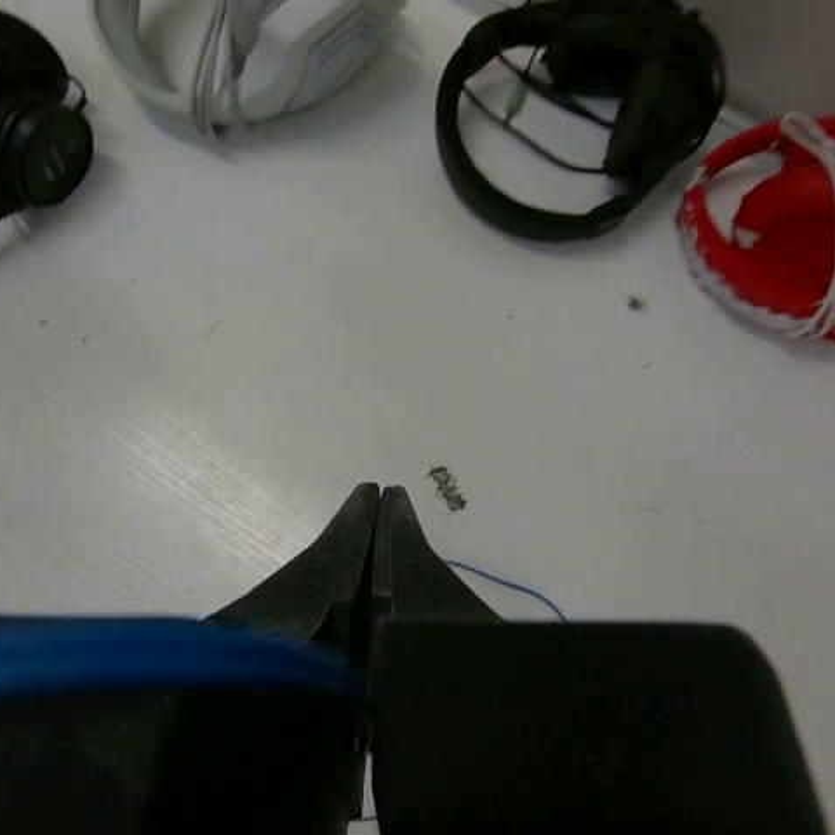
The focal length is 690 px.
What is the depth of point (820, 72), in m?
0.440
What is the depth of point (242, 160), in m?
0.442
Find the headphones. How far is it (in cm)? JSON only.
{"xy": [644, 53], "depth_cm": 39.9}
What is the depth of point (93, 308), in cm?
40.9
